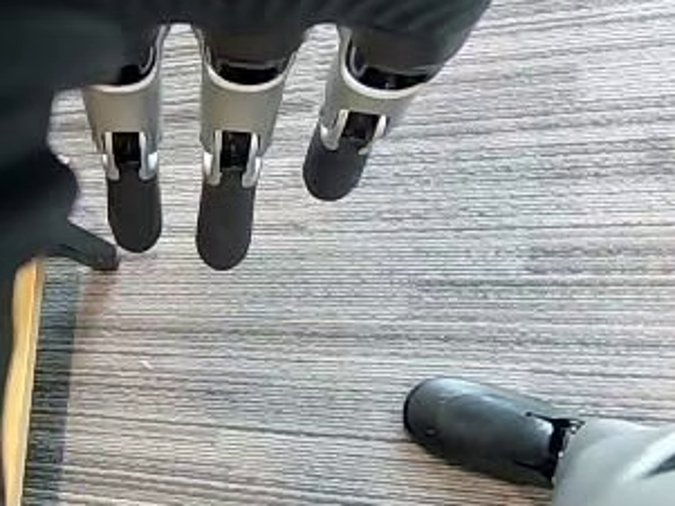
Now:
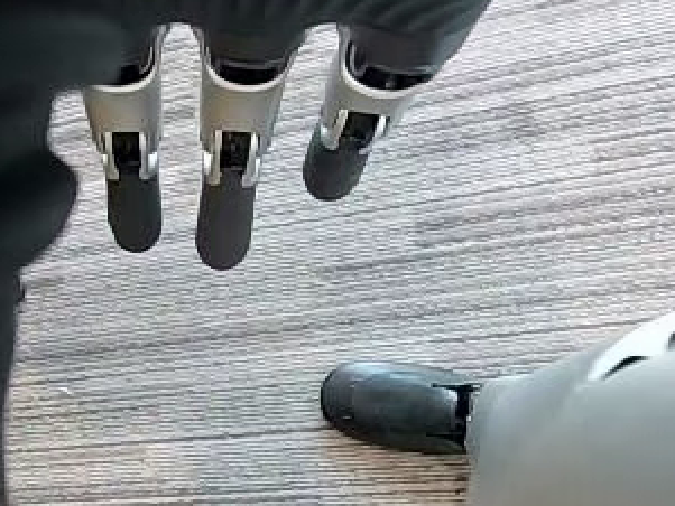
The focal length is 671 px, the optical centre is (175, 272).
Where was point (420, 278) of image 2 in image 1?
[526, 304]
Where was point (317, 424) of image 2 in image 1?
[396, 435]
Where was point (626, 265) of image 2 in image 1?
out of view
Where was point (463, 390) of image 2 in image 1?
[559, 424]
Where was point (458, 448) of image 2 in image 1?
[544, 482]
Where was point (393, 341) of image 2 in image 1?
[488, 364]
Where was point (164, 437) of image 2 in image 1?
[237, 425]
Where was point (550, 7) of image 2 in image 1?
out of view
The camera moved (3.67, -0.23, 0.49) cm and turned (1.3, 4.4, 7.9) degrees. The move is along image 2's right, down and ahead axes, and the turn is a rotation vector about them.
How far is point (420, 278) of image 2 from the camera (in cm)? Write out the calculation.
Match in image 1: (526, 304)
Lens distortion: small
Without the rotation = (526, 304) rotated by (-1.3, -4.4, -7.9) degrees = (465, 274)
Parallax in x = 465 - 420 = 45 px
Pixels from centre = 465 - 175 = 290 px
Depth = (focal length * move right - pixels from centre * move ahead) / parallax = (671 * 3.67 - 290 * 0.49) / 45 = (2462.57 - 142.1) / 45 = 2320.47 / 45 = 51.6 cm
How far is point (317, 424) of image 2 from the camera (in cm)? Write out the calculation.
Match in image 1: (396, 435)
Lens distortion: small
Without the rotation = (396, 435) rotated by (-1.3, -4.4, -7.9) degrees = (362, 419)
Parallax in x = 362 - 317 = 45 px
Pixels from centre = 362 - 175 = 187 px
Depth = (focal length * move right - pixels from centre * move ahead) / parallax = (671 * 3.67 - 187 * 0.49) / 45 = (2462.57 - 91.63) / 45 = 2370.94 / 45 = 52.7 cm
